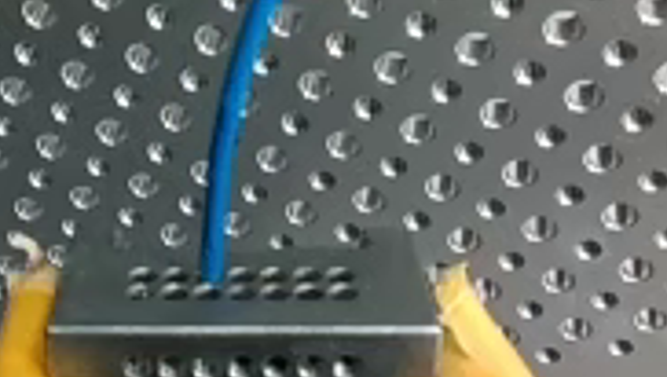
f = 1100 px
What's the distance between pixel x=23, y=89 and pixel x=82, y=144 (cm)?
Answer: 2.2 centimetres
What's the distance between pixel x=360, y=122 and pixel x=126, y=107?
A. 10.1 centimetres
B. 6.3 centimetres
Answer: B
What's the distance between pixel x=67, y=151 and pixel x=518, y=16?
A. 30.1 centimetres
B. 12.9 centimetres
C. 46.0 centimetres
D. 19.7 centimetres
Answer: B
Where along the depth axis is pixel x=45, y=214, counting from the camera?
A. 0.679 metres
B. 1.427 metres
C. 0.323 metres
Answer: C
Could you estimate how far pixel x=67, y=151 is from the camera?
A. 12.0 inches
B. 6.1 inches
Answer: A
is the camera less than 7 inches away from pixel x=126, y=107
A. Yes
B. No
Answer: B
